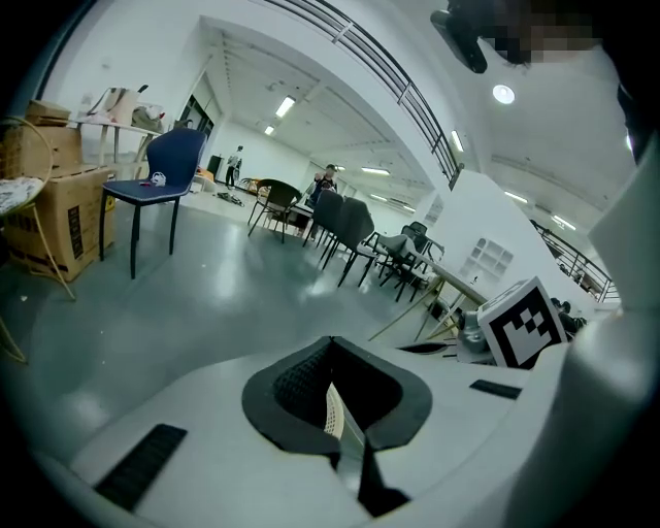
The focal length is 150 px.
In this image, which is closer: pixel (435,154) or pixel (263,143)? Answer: Pixel (435,154)
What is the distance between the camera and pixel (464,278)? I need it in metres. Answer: 3.31m
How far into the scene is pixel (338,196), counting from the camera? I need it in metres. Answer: 1.74m
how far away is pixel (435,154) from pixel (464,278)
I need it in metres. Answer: 3.40m
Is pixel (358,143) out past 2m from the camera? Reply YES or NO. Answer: YES
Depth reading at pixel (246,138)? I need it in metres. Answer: 4.43m
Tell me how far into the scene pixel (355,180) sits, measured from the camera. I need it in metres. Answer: 5.85m
